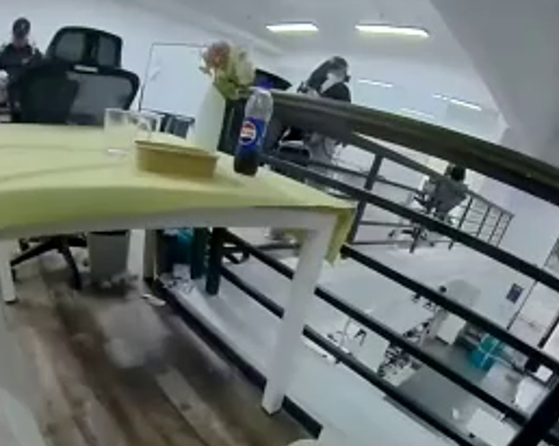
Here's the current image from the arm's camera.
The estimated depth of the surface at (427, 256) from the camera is three thousand seven hundred millimetres.
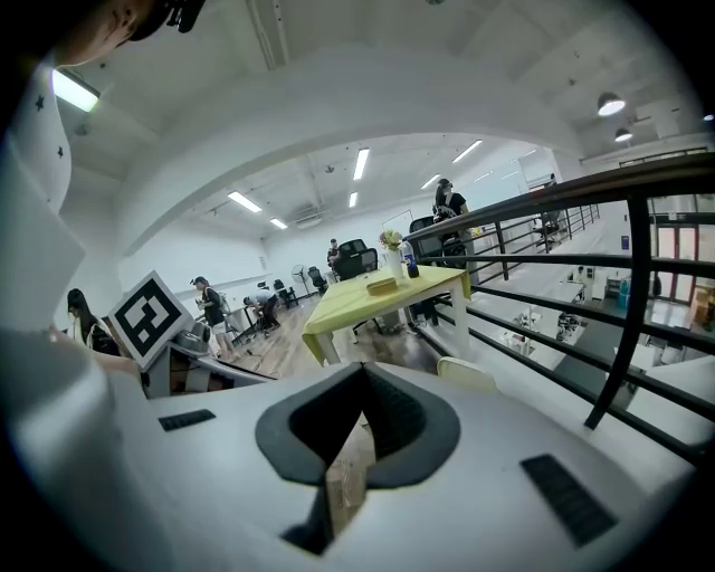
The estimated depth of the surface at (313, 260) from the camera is six thousand millimetres.
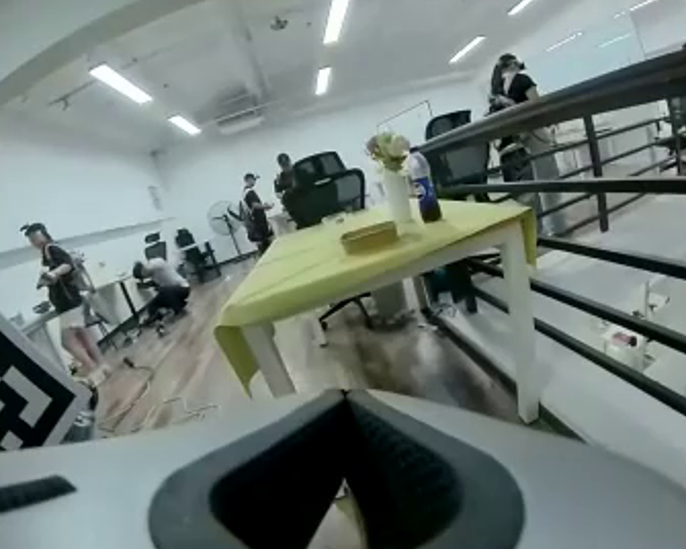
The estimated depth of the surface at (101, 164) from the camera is four thousand three hundred fifty-nine millimetres.
